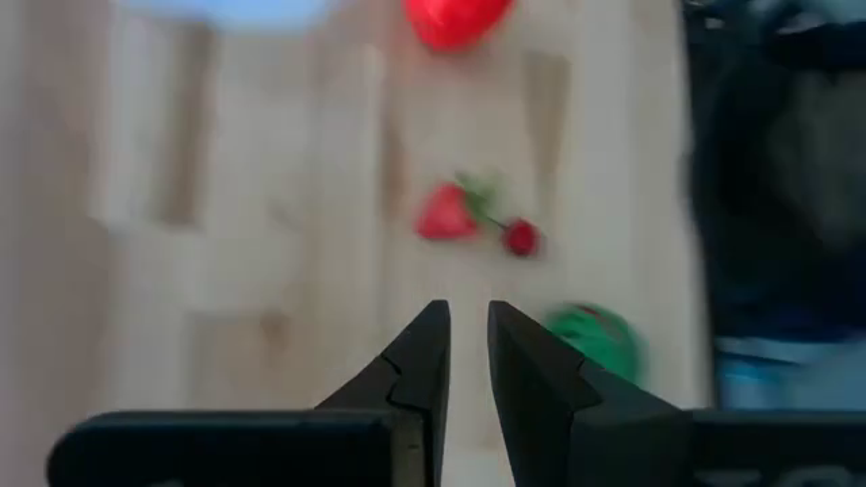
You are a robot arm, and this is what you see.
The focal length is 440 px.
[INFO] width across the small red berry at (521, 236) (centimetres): 2.2
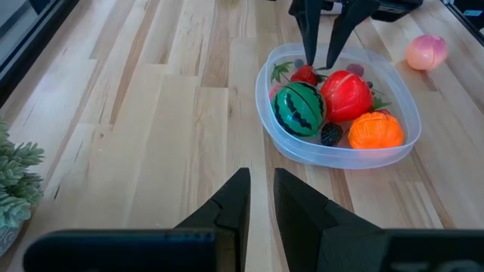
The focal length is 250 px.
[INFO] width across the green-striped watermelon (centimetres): 5.5
